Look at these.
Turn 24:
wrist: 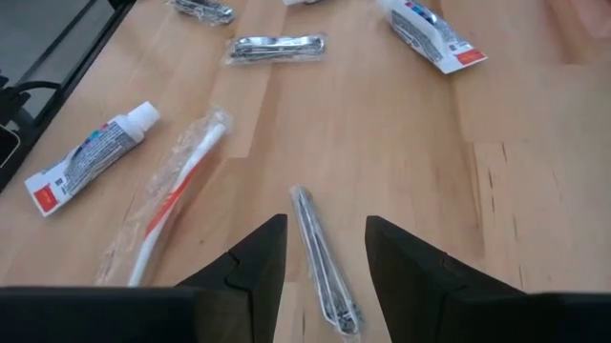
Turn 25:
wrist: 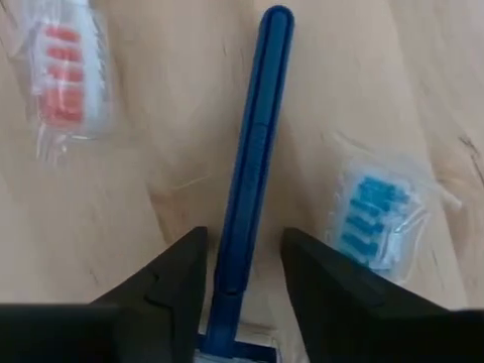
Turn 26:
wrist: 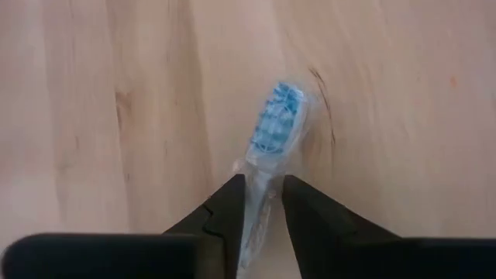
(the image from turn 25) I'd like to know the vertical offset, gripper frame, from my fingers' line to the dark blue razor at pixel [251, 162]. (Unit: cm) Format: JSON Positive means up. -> {"up_cm": 2.9}
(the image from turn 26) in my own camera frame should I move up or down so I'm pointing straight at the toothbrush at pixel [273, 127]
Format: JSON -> {"value": "up"}
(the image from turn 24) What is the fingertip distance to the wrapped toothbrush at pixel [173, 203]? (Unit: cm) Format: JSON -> {"value_cm": 12.3}
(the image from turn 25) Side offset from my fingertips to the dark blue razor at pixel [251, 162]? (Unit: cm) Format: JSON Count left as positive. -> {"left_cm": 0.2}
